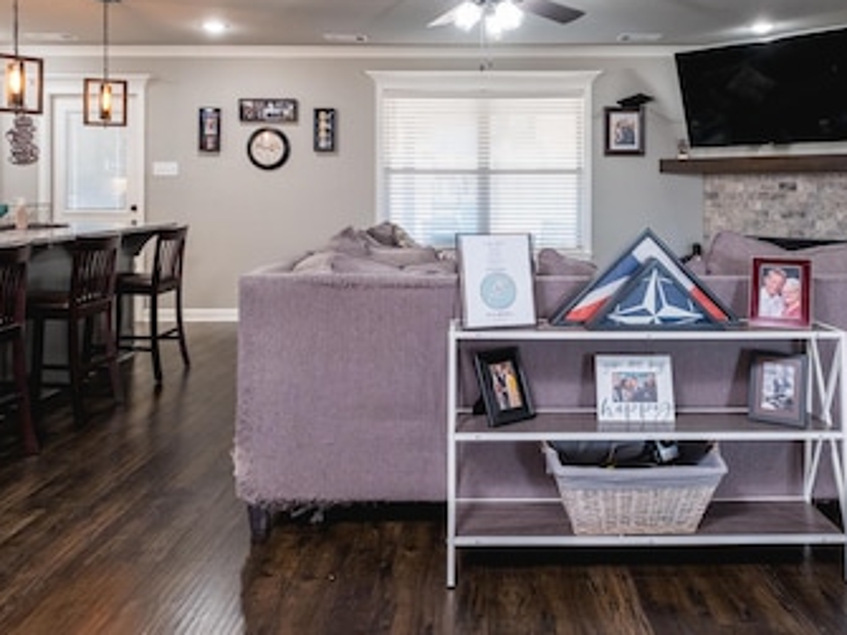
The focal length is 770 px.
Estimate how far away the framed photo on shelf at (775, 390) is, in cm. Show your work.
Endpoints: (778, 355), (778, 425)
Physical span ≈ 22.3 cm
Apparent span = 425 - 355 = 70 px
Depth = focal length × physical span / apparent span = 770 × 22.3 / 70 = 245.3 cm
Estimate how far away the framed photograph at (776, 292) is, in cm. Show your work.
Endpoints: (780, 258), (780, 326)
Physical span ≈ 22.2 cm
Apparent span = 326 - 258 = 68 px
Depth = focal length × physical span / apparent span = 770 × 22.2 / 68 = 251.4 cm
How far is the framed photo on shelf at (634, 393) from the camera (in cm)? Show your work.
Endpoints: (595, 390), (674, 390)
Physical span ≈ 25.2 cm
Apparent span = 674 - 595 = 79 px
Depth = focal length × physical span / apparent span = 770 × 25.2 / 79 = 245.6 cm
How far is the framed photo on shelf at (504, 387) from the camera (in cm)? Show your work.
Endpoints: (492, 348), (512, 424)
Physical span ≈ 25.1 cm
Apparent span = √((512 - 492)² + (424 - 348)²) = 79 px
Depth = focal length × physical span / apparent span = 770 × 25.1 / 79 = 244.6 cm
